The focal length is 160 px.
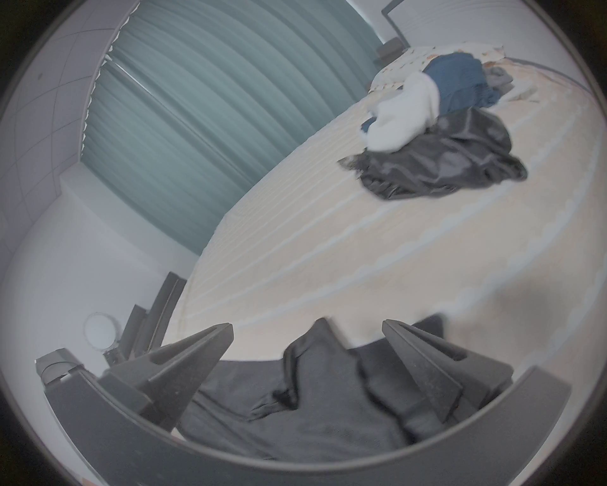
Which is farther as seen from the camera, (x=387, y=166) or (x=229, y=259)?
(x=229, y=259)

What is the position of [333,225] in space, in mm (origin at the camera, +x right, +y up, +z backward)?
(52, 31, -277)

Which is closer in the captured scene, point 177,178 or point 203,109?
point 203,109

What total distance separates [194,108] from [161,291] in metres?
2.165

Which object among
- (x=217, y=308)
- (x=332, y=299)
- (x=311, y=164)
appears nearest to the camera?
(x=332, y=299)

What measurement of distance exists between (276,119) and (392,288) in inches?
60.36

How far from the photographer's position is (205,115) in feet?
3.603

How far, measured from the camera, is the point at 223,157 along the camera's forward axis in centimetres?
138.9

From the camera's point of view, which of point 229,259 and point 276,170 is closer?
point 229,259

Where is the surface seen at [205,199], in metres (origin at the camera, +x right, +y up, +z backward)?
(-1.140, 0.503, -1.699)

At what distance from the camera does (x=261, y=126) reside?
3.995ft

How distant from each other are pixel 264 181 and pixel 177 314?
3.164 ft

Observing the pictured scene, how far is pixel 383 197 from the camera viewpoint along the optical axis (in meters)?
0.227

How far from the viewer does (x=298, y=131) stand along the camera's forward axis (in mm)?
1252

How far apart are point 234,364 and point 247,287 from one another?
0.163 meters

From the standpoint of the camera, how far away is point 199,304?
0.537 metres

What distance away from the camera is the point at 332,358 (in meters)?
0.147

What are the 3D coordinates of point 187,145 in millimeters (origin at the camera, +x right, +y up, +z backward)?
(-1140, 961, -1264)

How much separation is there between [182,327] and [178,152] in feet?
5.486

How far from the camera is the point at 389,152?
21.0 cm

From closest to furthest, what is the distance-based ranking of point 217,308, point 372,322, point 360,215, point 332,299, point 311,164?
point 372,322
point 332,299
point 360,215
point 217,308
point 311,164

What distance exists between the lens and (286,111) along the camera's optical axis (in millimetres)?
1140

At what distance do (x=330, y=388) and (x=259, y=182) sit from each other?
129.2 centimetres
